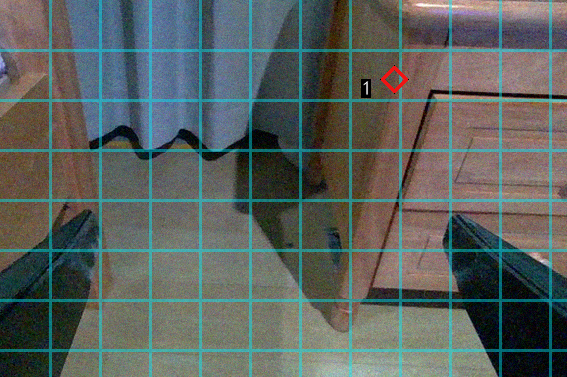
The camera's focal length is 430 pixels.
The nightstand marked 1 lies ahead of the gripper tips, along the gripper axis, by 31.0 cm.
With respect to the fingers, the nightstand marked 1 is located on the right.
